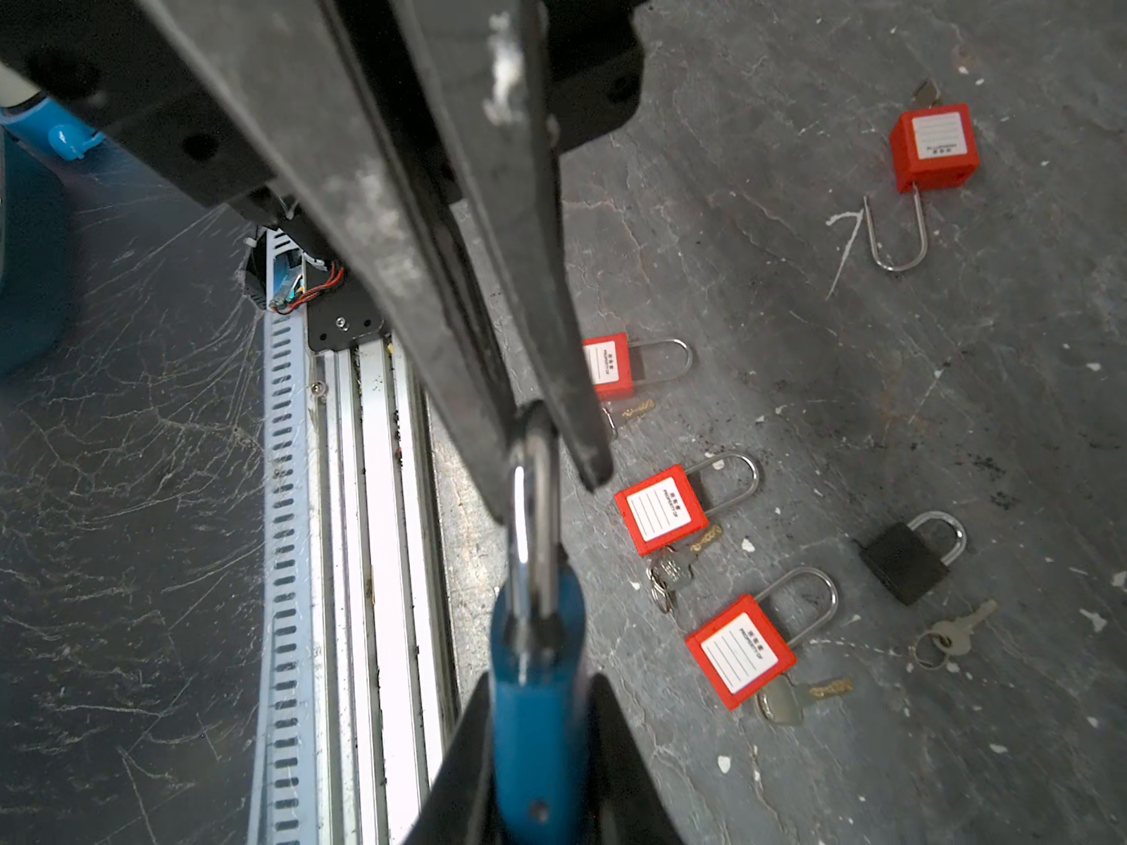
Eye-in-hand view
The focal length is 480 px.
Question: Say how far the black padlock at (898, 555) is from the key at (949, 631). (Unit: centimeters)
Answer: 4.3 centimeters

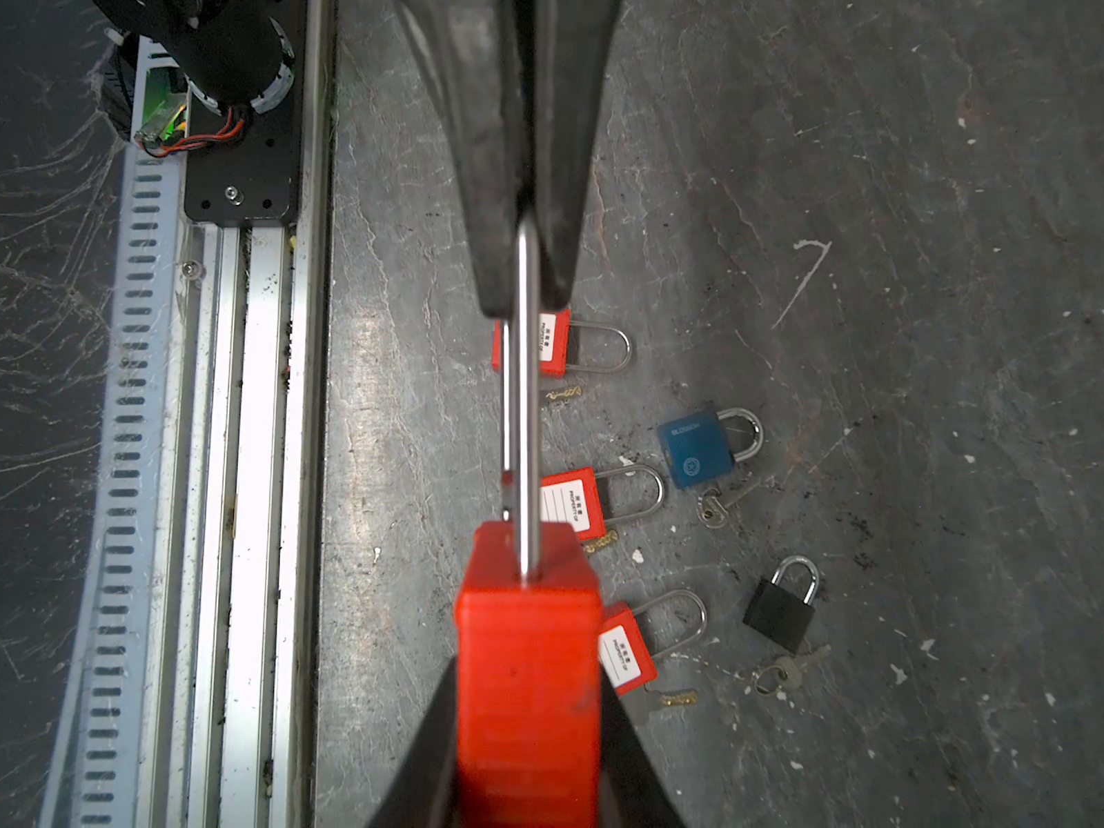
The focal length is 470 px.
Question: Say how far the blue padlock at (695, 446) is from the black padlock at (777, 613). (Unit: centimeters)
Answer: 10.3 centimeters

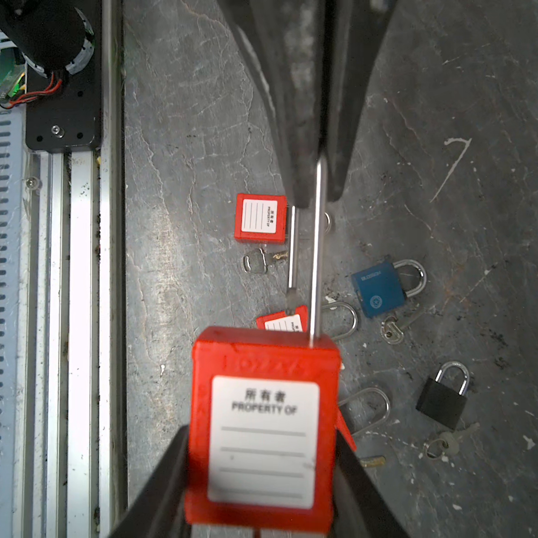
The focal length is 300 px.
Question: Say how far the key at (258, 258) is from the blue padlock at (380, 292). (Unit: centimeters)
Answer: 11.2 centimeters

